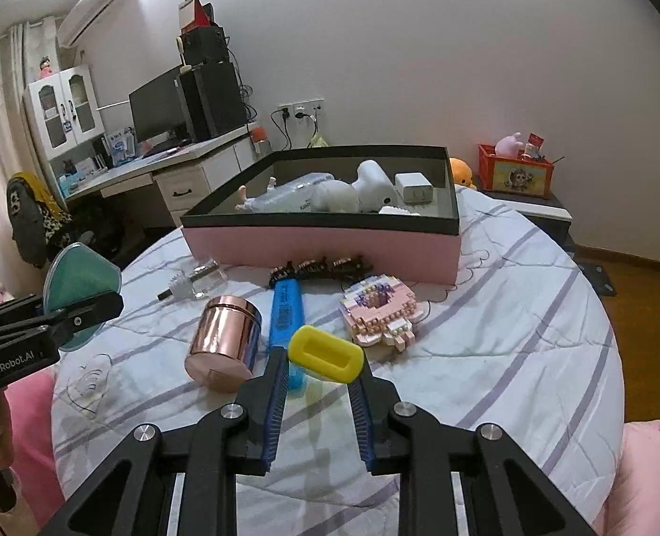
The spot at pixel (474,59) is how far from the camera?
A: 92.0 centimetres
B: 48.3 centimetres
A
How far is the spot at pixel (447,244) from where the picture was taken?
A: 20.9 centimetres
B: 38.2 centimetres
A
Distance of the spot at pixel (453,89) from the lens?
A: 104.4 centimetres
B: 57.1 centimetres
A
